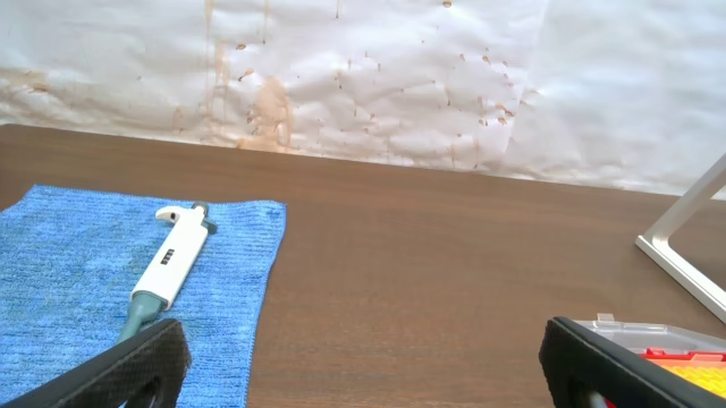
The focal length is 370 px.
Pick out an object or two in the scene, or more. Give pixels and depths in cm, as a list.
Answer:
- stained white wall (374, 79): 56.3 cm

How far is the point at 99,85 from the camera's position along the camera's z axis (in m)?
0.557

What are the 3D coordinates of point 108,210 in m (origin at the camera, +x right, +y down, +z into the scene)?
(-0.278, 0.006, 0.412)

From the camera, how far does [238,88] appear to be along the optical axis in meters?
0.566

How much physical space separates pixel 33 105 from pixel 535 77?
0.783m

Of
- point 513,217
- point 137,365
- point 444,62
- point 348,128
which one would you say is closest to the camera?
point 137,365

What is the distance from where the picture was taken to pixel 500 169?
63.1cm

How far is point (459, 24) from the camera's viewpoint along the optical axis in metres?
0.531

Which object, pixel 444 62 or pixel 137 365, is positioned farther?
pixel 444 62

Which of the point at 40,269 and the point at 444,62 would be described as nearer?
the point at 40,269

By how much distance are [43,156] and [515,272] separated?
2.069ft

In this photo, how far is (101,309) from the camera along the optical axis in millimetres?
293

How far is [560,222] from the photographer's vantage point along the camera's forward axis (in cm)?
51.3

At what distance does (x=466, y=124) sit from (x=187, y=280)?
467 millimetres

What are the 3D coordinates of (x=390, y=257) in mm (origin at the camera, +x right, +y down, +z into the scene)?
(39, 57, 400)

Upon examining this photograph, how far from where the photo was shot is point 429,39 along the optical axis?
1.767ft

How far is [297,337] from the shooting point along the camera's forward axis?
296mm

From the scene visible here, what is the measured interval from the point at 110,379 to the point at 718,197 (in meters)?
0.914
